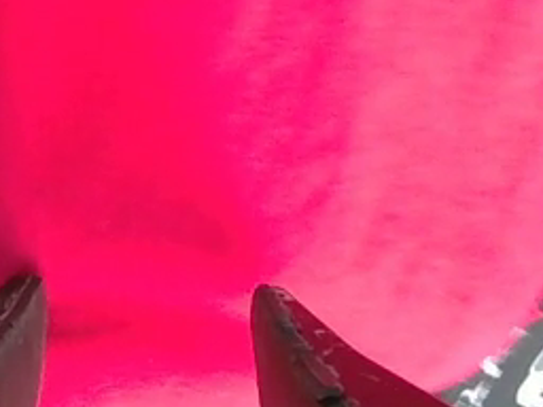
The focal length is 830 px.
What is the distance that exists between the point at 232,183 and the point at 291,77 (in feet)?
0.08

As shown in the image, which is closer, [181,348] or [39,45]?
[39,45]

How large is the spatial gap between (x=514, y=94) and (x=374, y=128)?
0.04 meters

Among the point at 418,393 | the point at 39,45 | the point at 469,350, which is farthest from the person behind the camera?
the point at 469,350

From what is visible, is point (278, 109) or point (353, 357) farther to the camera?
point (278, 109)

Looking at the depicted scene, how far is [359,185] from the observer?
0.581ft

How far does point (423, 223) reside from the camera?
0.629 ft

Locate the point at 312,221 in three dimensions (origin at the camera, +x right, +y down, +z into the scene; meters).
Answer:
(0.008, 0.004, 0.176)

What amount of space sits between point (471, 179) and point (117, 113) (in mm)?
88

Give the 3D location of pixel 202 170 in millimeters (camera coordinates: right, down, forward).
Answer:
(-13, -6, 156)

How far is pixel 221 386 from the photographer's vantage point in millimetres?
179

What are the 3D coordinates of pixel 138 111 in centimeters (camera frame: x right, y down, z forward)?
(-2.4, -1.6, 14.5)

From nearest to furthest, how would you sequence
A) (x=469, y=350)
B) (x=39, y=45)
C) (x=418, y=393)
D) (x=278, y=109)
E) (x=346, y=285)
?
(x=418, y=393) < (x=39, y=45) < (x=278, y=109) < (x=346, y=285) < (x=469, y=350)

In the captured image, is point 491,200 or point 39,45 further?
point 491,200

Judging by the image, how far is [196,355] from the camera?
17.3 centimetres

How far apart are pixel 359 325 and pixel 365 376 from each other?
10.0 centimetres

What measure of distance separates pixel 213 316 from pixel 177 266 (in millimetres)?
16

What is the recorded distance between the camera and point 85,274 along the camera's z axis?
15.4 cm

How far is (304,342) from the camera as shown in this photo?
113 mm

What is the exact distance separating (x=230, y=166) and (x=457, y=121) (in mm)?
55

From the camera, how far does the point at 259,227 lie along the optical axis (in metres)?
0.17

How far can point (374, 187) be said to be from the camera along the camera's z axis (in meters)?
0.18

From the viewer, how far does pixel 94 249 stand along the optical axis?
0.500 ft
